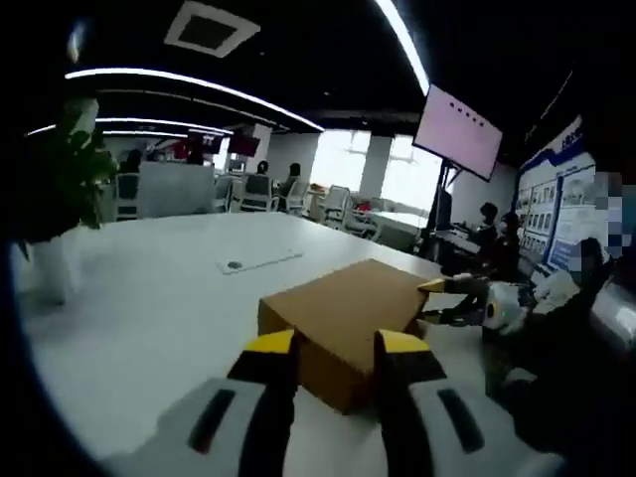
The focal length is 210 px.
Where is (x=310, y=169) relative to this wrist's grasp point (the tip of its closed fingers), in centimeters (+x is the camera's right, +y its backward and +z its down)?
(-57.6, -547.5, -205.0)

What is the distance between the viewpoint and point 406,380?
6.4 centimetres

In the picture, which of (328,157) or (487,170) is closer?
(487,170)

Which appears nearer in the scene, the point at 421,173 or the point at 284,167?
the point at 421,173

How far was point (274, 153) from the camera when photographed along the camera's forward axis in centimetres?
597.6

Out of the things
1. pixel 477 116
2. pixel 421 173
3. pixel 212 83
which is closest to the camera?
pixel 477 116

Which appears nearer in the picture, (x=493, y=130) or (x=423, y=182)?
(x=493, y=130)

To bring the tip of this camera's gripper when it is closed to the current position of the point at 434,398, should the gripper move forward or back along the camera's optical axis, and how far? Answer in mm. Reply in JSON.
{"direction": "back", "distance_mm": 76}

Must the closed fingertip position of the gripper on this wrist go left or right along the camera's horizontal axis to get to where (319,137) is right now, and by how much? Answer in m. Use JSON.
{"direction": "left", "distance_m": 0.333}

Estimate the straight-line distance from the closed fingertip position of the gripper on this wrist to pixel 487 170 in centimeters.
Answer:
106.6

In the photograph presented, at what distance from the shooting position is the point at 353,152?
16.753ft

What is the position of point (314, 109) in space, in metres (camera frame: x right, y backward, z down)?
(-0.380, -4.069, -2.971)

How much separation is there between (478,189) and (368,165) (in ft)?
8.998

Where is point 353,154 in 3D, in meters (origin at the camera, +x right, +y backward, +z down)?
(0.572, -5.117, -2.253)

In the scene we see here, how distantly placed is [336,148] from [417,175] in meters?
2.283

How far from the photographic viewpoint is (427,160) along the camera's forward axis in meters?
4.271

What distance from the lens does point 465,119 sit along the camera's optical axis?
2.173 ft

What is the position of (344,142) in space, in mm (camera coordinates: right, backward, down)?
(349, -5177, -2637)

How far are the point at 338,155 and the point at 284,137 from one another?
193.5 centimetres

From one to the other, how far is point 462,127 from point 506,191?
4161 mm

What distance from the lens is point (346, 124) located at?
15.946 ft

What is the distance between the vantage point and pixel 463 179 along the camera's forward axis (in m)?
3.709

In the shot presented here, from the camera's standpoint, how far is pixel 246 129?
5.077 meters

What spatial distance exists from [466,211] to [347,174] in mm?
3081

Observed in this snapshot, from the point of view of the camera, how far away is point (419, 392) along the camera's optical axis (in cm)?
5.4

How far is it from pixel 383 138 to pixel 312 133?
204.8 cm

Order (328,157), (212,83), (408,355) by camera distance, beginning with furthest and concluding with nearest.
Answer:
(328,157) → (212,83) → (408,355)
